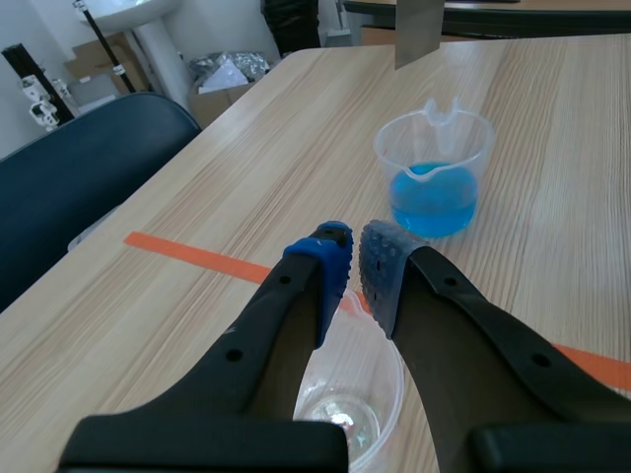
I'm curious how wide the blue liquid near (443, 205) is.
7.1cm
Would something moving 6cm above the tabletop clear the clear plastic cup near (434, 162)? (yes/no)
no
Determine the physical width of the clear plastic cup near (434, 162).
8.0cm
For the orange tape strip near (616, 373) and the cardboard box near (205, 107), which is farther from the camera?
the cardboard box
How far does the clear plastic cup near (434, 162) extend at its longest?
11.3cm
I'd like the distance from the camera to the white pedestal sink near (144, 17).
195.0cm
